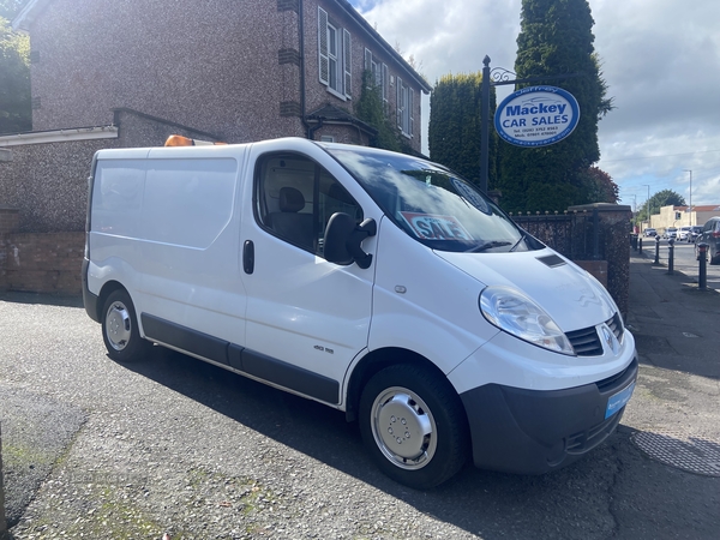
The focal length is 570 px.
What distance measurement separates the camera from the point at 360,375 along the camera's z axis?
371 centimetres

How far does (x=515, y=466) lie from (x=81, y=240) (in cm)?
985

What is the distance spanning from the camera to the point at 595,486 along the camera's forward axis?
11.9 ft

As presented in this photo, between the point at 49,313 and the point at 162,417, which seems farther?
the point at 49,313

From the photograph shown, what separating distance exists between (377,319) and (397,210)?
2.43 ft

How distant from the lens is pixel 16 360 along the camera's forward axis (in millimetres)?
5832

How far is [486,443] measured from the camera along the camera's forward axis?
3.14 meters

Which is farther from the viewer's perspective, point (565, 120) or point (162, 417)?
point (565, 120)

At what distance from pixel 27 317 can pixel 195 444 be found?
5.79m

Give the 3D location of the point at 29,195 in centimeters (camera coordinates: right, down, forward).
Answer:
(-689, -156, 1197)

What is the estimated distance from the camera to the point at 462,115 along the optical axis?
1798 cm

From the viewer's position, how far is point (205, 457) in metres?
3.76

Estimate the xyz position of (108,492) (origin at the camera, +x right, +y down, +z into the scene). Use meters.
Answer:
(-1.44, 1.28, 3.29)

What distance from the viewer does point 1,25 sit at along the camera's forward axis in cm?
2711

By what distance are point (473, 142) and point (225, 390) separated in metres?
14.4

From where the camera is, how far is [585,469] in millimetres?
3844

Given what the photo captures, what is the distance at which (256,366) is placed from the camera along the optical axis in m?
4.30

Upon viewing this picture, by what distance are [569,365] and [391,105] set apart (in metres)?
18.4

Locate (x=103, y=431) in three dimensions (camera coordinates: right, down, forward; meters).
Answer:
(-1.83, 1.15, 4.10)

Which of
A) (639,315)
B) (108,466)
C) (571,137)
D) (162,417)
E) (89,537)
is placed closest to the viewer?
(89,537)

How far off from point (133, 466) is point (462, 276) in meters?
2.36

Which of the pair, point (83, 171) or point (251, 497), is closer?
point (251, 497)

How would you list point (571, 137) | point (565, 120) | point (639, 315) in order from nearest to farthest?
point (565, 120), point (639, 315), point (571, 137)
